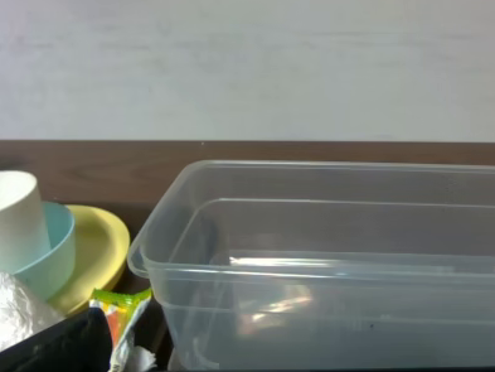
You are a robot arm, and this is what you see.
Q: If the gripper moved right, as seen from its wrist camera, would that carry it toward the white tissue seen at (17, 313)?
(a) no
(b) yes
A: a
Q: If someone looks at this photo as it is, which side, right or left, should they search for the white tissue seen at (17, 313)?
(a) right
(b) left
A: b
